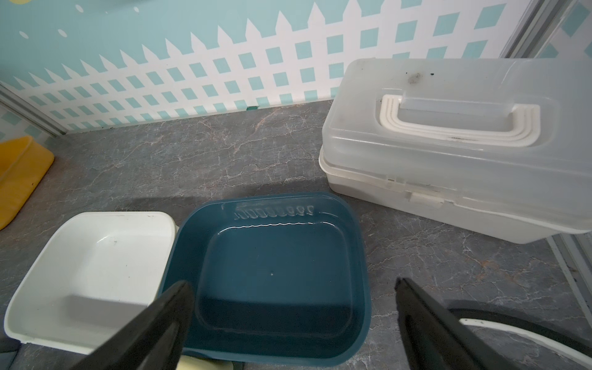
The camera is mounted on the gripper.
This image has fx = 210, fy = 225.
Operator: Camera distance of the spot at (436, 69)?
a. 23.6 cm
b. 12.9 cm
Robot: a.
Operator: Find the depth of the spot at (265, 46).
a. 114.4 cm
b. 24.1 cm
c. 40.5 cm
d. 68.1 cm
Robot: c.
Operator: Who's closer to the camera, the spot at (161, 228) or the spot at (450, 88)?
a. the spot at (450, 88)
b. the spot at (161, 228)
Robot: a.
Operator: depth of the spot at (125, 39)
a. 42.5 cm
b. 26.2 cm
Robot: a.
Operator: Let me check the distance from the spot at (242, 40) to the spot at (125, 39).
a. 14.4 cm
b. 24.8 cm
c. 42.8 cm
d. 73.7 cm
Robot: b.
Operator: I want to know how far the spot at (259, 102) is from the camera.
a. 236.2 cm
b. 506.8 cm
c. 110.1 cm
d. 51.3 cm
Robot: d.
